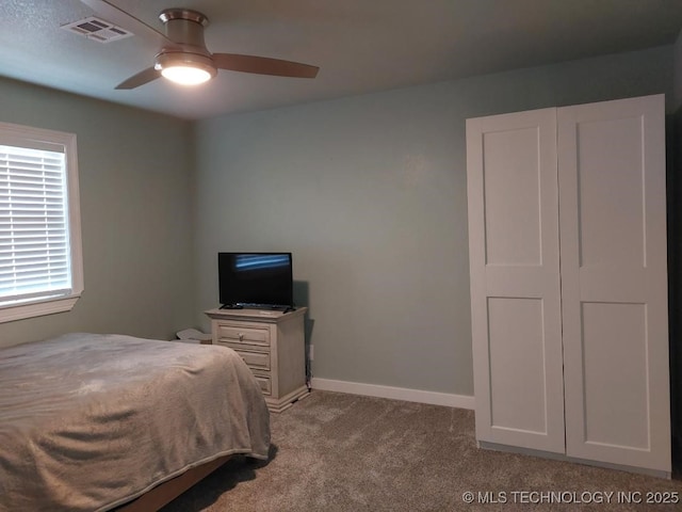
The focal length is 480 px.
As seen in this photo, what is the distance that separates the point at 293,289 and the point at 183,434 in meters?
1.99

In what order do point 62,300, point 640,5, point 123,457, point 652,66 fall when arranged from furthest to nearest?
point 62,300
point 652,66
point 640,5
point 123,457

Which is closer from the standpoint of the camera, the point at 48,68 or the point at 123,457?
the point at 123,457

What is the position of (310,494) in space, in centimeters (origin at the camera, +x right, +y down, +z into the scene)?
(-16, 122, 245)

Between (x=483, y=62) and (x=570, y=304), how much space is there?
1.63m

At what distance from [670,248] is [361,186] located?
2139 mm

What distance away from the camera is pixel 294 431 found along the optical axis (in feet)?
10.6

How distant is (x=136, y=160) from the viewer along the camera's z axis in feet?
13.5

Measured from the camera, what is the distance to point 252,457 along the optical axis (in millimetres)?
2689

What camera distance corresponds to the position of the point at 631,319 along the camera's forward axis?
2.54m

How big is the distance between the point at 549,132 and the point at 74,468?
2.76 metres

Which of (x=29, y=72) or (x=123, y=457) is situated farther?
(x=29, y=72)

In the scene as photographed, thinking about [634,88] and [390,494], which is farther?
[634,88]

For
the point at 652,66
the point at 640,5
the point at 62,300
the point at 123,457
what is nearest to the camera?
the point at 123,457

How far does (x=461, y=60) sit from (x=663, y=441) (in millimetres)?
2453

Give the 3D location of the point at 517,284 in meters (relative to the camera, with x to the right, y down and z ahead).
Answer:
(1.01, 0.16, 2.75)

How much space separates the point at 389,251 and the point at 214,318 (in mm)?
1529

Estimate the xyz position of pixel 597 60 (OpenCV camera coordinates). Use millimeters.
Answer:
(1653, -1261, 3088)

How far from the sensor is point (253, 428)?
269cm

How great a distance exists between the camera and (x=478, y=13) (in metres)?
2.38

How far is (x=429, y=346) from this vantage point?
3.67 metres

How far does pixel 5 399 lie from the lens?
6.79 feet

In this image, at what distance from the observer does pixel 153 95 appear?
3.68m
